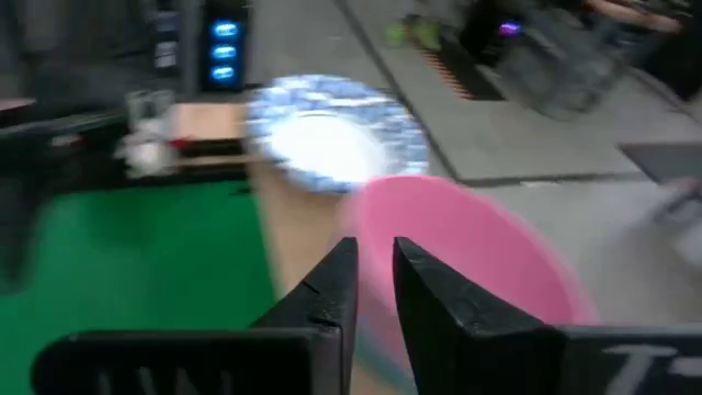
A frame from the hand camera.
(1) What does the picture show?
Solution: A blurry view past a black gripper shows a pink bowl and a blue-and-white patterned plate beside a green surface.
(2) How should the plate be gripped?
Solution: Gently, by its rim.
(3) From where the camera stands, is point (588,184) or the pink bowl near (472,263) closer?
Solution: The pink bowl near (472,263) sits closer.
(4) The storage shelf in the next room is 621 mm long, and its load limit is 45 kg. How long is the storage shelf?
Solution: The storage shelf is 621 mm long.
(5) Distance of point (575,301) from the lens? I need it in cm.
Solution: Maybe 19.7 cm.
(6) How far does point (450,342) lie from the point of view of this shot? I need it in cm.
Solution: 6.6 cm from the camera.
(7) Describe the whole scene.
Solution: A black gripper reaches over a pink bowl, with a blue-and-white plate just beyond it on a tan surface. A bright green surface lies to the left, and dark equipment with glowing blue lights stands behind it. The grey floor in the background holds more blurry items, including one with a purple light.
